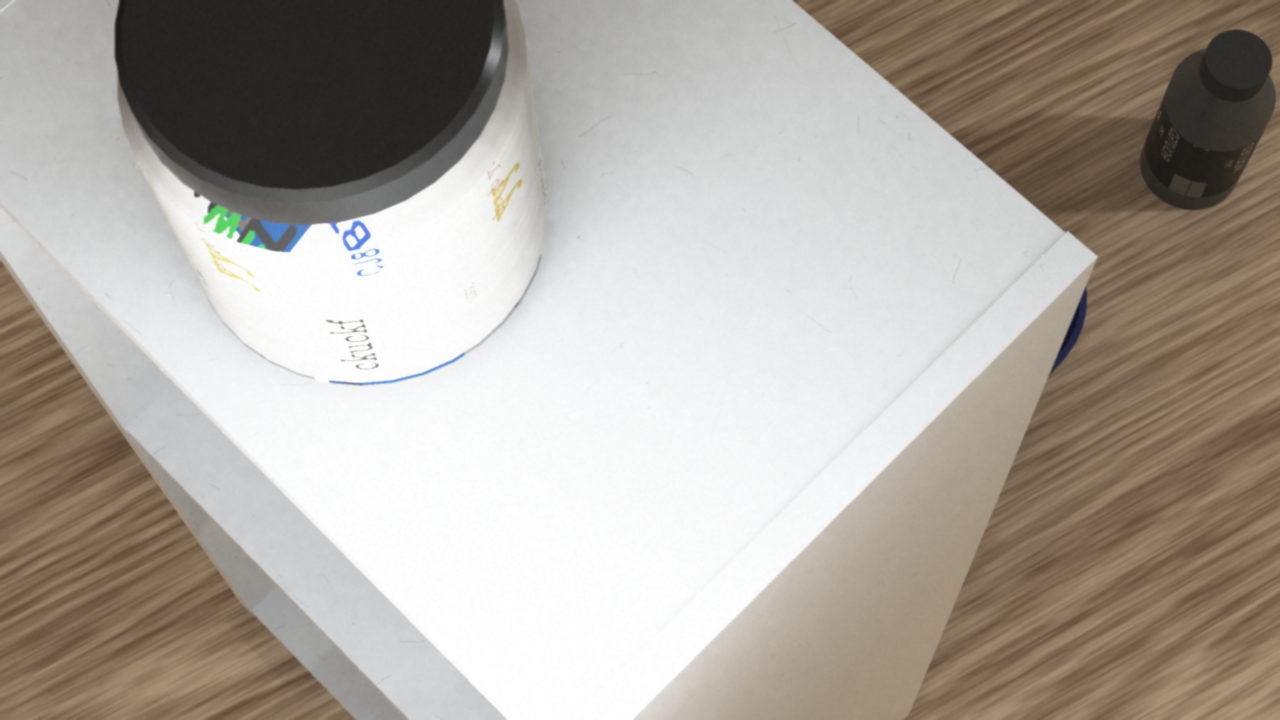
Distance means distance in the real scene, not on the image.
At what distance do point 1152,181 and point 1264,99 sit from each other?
88mm

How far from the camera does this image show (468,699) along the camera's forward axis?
79.4cm

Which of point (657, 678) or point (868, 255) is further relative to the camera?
point (868, 255)

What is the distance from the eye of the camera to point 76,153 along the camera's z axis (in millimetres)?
585

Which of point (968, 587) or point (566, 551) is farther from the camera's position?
point (968, 587)

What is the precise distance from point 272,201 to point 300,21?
0.131 ft

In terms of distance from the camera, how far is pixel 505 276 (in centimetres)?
54.0

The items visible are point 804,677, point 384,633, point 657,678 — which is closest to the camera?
point 657,678

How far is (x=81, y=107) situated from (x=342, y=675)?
0.513 meters

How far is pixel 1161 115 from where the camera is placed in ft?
3.606

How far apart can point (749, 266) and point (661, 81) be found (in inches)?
2.18

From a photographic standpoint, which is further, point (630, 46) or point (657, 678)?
point (630, 46)

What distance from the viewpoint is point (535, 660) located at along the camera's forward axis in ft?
1.761

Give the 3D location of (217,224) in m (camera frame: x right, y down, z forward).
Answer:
(-0.088, -0.028, 0.483)

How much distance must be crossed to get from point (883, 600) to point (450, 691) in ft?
0.541

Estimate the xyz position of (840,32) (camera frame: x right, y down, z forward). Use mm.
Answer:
(102, -166, 1182)

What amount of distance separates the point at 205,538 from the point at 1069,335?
37.7 centimetres

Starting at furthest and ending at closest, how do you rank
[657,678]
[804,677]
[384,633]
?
[384,633] > [804,677] > [657,678]

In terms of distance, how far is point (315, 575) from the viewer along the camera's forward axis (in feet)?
2.659

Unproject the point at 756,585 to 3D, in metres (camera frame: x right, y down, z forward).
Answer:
(0.027, 0.052, 0.541)

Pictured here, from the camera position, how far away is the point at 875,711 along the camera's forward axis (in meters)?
0.936

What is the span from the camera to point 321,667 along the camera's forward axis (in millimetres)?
1060

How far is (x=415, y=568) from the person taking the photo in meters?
0.545
